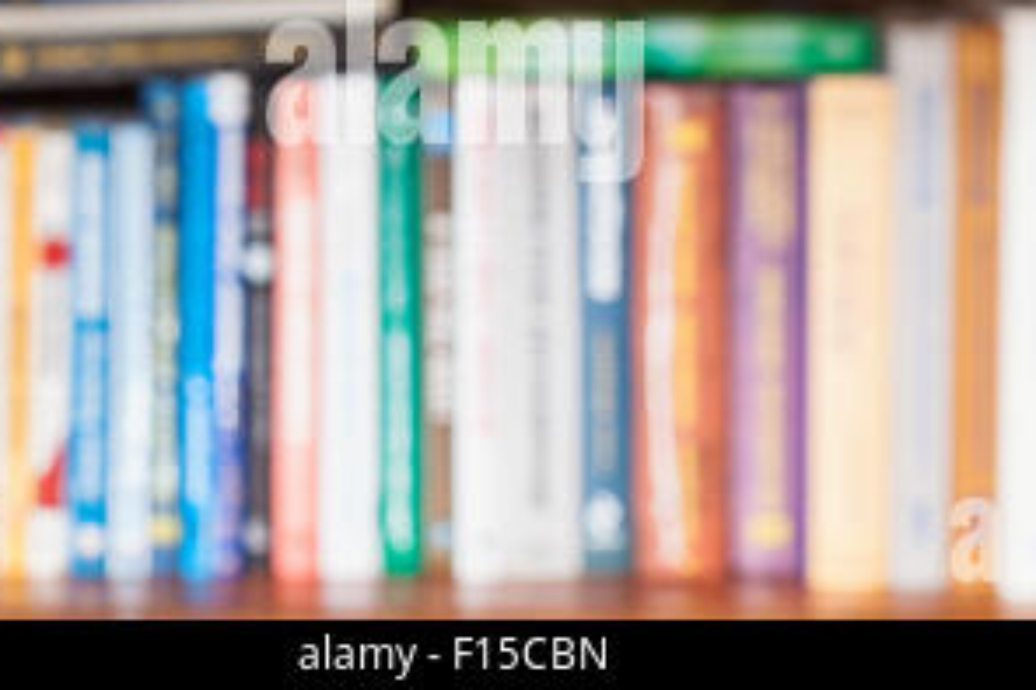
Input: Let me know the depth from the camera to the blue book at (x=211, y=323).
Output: Around 4.6ft.
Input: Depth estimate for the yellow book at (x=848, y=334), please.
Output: I'd estimate 4.6ft.
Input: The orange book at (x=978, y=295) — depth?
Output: 4.6ft.
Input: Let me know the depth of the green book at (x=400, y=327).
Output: The camera is 4.6ft from the green book at (x=400, y=327).
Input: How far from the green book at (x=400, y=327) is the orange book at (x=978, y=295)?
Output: I'd say 0.8ft.
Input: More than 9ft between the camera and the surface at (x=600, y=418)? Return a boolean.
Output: False
